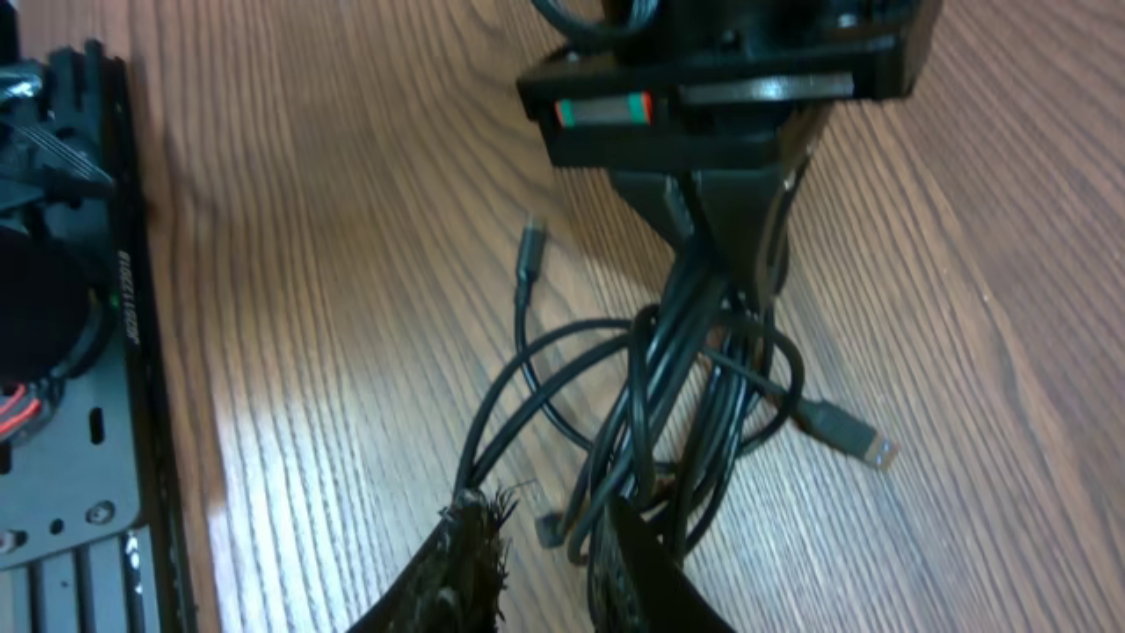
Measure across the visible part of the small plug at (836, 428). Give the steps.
Actual span ≈ 4.3 cm
Edges: (798, 409), (893, 456)
Span in pixels = sqrt((893 - 798)^2 + (456 - 409)^2) = 106 px
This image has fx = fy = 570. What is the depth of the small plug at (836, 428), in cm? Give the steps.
Depth = focal length * actual span / span in pixels = 570 * 4.3 / 106 = 23.1 cm
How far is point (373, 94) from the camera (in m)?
0.30
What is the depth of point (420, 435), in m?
0.25
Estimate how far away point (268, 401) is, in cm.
26.1
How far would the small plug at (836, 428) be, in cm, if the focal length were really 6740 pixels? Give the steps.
Depth = focal length * actual span / span in pixels = 6740 * 4.3 / 106 = 273.4 cm
